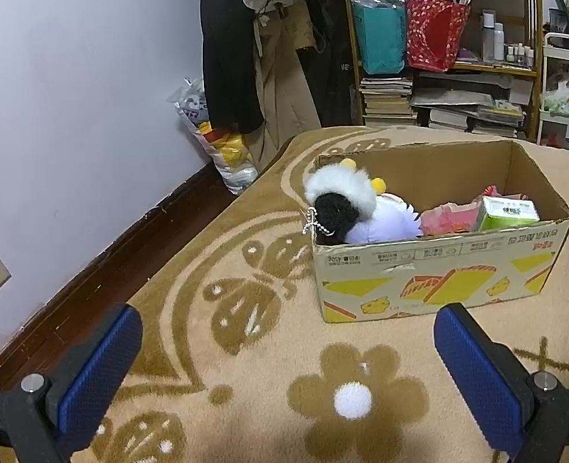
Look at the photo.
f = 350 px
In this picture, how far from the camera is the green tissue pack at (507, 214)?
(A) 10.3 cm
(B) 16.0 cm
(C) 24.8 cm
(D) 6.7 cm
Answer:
(C) 24.8 cm
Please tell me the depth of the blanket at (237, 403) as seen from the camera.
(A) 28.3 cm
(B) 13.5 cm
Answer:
(A) 28.3 cm
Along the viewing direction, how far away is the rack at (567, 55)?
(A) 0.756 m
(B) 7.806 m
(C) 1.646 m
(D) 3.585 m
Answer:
(A) 0.756 m
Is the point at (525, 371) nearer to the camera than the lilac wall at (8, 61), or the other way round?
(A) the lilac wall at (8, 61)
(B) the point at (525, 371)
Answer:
(B) the point at (525, 371)
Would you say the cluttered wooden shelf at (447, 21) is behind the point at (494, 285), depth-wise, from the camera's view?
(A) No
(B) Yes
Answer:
(B) Yes
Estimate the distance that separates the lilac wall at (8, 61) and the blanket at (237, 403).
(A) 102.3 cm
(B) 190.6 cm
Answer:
(A) 102.3 cm
